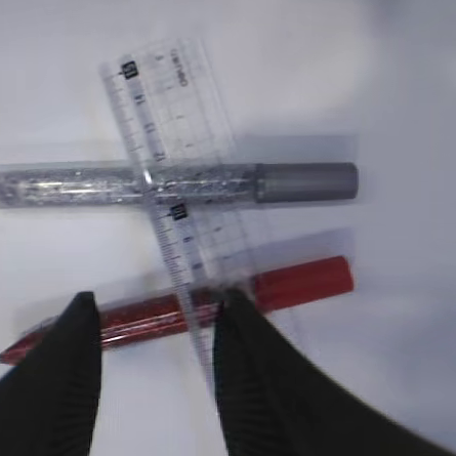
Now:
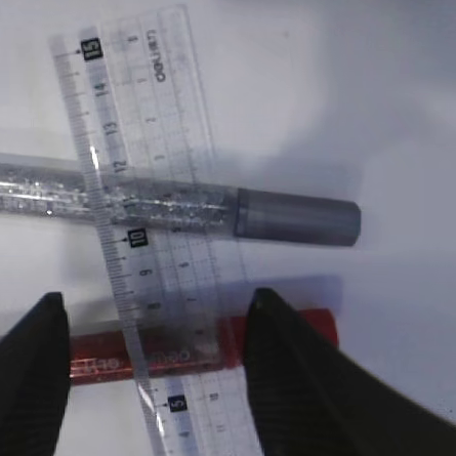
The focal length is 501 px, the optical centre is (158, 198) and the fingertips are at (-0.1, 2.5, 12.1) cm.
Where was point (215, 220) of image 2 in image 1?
[239, 191]
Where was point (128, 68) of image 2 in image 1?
[159, 80]
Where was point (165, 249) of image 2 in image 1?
[201, 218]
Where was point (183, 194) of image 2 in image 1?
[211, 172]
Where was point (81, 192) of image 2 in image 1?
[132, 181]
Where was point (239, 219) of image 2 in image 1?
[258, 188]
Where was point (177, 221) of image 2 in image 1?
[209, 195]
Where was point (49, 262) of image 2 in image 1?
[114, 241]
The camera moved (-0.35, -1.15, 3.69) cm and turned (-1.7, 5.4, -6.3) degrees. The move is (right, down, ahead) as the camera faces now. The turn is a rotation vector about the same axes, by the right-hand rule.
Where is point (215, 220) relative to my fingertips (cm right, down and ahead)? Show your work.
Match in image 1: (239, 191)
Lens distortion: small
Corrected for the turn = (239, 191) rotated by (1.7, -5.4, 6.3) degrees = (192, 183)
Parallax in y = 183 - 220 = -37 px
Pixels from centre = 183 - 198 = -15 px
Depth = (focal length * move down - pixels from centre * move ahead) / parallax = (501 * (-1.15) - (-15) * 3.69) / (-37) = (-576.15 - (-55.35)) / (-37) = -520.8 / (-37) = 14.1 cm
Right of the camera = (x - centre x) * depth / focal length = (215 - 158) * 14.1 / 501 = 1.6 cm
Down from the camera = (y - centre y) * depth / focal length = (220 - 198) * 14.1 / 501 = 0.6 cm
Offset = (right, down, depth) - fingertips = (1.6, 0.6, 14.1) - (-0.1, 2.5, 12.1) = (1.7, -1.9, 2.0) cm
Is that point where the fingertips would close? no
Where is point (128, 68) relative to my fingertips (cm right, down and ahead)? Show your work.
Match in image 1: (159, 80)
Lens distortion: small
Corrected for the turn = (159, 80) rotated by (1.7, -5.4, 6.3) degrees = (126, 62)
Parallax in y = 62 - 68 = -6 px, too small to triangulate
Estimated depth ~ 14.1 cm
Right of the camera = (x - centre x) * depth / focal length = (128 - 158) * 14.1 / 501 = -0.8 cm
Down from the camera = (y - centre y) * depth / focal length = (68 - 198) * 14.1 / 501 = -3.7 cm
Offset = (right, down, depth) - fingertips = (-0.8, -3.7, 14.1) - (-0.1, 2.5, 12.1) = (-0.7, -6.2, 2.0) cm
Is that point where the fingertips would close? no
